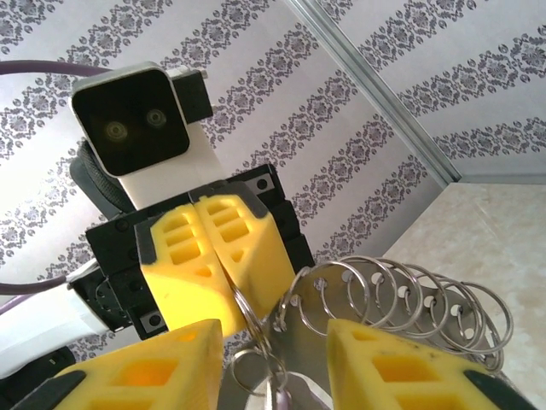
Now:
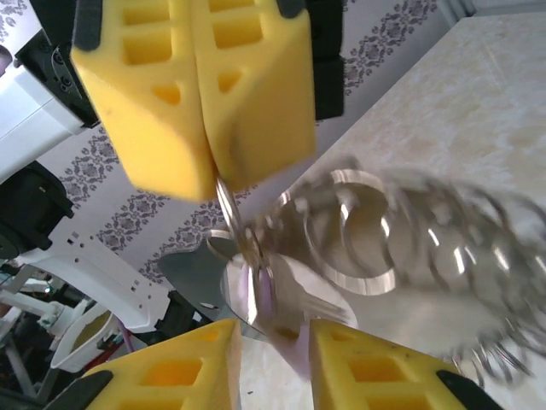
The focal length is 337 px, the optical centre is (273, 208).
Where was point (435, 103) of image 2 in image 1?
[441, 258]
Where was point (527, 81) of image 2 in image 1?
[520, 243]
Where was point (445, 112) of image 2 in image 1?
[452, 267]
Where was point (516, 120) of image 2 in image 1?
[520, 279]
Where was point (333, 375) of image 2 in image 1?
on the gripper
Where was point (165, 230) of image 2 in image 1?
hidden
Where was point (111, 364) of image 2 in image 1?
on the gripper
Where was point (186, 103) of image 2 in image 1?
moved
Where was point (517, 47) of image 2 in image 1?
[503, 212]
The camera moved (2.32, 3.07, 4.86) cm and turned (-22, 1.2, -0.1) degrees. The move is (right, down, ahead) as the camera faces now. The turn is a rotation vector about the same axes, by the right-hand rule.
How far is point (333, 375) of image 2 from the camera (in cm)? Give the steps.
In image 1: it moves with the camera, so can't triangulate
Estimated depth ≈ 6.3 cm
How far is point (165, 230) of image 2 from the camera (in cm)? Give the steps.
In image 1: hidden, so can't triangulate
Estimated depth ≈ 80.9 cm
